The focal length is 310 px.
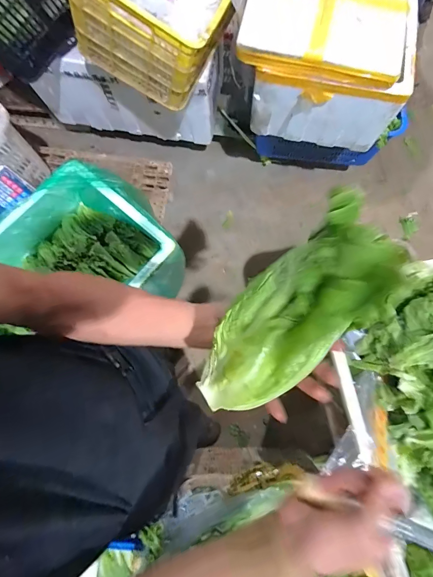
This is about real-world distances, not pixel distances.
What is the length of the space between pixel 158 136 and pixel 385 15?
1.02 metres

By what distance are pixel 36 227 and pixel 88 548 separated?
3.337ft

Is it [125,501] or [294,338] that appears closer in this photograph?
[294,338]

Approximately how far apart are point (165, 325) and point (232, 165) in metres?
1.43

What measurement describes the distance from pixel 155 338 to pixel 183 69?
79.6 centimetres

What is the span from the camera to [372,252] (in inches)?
7.62

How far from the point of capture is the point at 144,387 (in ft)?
1.67

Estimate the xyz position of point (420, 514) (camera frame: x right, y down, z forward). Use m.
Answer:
(0.463, 0.502, 0.721)

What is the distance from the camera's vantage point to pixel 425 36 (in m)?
1.56

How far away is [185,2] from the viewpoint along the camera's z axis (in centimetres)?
83.6

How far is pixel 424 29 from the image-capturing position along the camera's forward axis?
1555 millimetres

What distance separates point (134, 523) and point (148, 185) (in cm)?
128.5

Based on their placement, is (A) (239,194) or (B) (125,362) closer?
(B) (125,362)

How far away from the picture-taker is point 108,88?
3.844ft

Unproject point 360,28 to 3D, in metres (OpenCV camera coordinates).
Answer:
(0.409, -0.740, 0.776)

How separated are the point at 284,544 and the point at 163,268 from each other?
77.3cm

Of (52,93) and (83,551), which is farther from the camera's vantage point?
(52,93)

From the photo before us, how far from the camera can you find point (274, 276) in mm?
277

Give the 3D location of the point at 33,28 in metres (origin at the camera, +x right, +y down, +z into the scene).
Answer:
(-0.577, -0.827, 0.943)

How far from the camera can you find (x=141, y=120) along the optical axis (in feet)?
4.44

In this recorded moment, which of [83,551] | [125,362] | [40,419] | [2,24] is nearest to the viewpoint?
[40,419]

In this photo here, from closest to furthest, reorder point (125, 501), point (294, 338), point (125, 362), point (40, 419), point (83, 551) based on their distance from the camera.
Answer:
point (294, 338)
point (40, 419)
point (83, 551)
point (125, 501)
point (125, 362)

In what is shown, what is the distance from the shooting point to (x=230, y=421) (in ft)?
4.80
